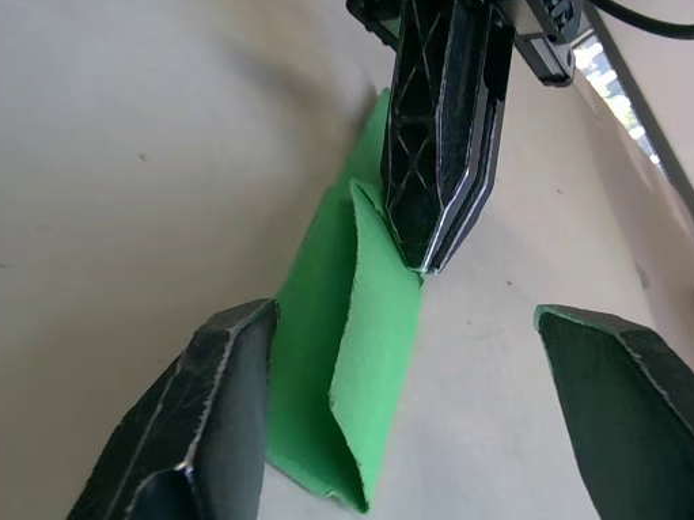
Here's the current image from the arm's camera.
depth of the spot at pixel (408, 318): 138 millimeters
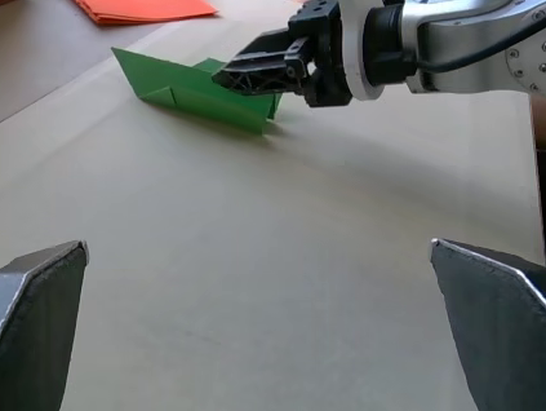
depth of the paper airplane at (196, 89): 396 millimeters
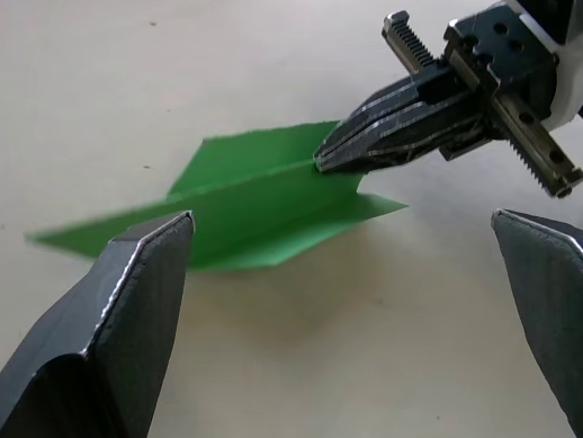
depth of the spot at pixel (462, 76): 183 millimeters
